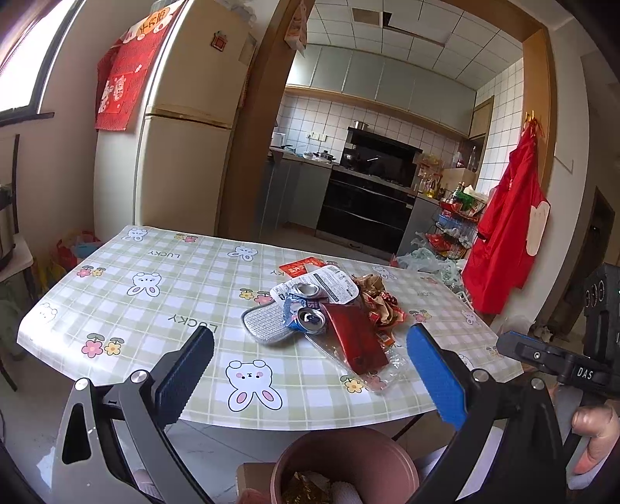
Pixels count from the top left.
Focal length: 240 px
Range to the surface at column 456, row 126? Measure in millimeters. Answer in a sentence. The distance from the camera to the surface at column 456, row 126 is 1980 millimeters.
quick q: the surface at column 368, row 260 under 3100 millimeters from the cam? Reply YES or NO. YES.
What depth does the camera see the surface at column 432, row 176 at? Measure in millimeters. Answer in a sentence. Along the camera's viewing axis, the surface at column 432, row 176 is 2383 millimeters out.
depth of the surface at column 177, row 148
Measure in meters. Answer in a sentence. The depth of the surface at column 177, row 148 is 0.691 meters.
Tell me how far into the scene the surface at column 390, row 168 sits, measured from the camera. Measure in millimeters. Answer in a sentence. The z-distance from the camera to the surface at column 390, row 168 is 2511 millimeters.
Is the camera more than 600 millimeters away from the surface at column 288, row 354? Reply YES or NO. NO.
